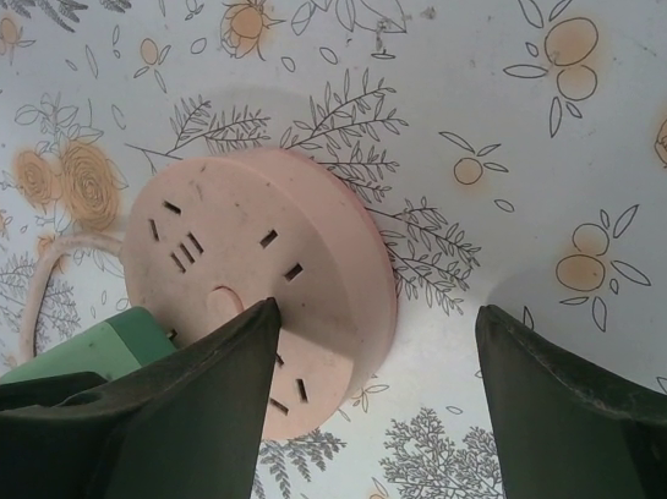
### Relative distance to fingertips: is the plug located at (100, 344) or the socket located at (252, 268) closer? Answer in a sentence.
Among the plug located at (100, 344) and the socket located at (252, 268), the end effector's fingertips are closer to the socket.

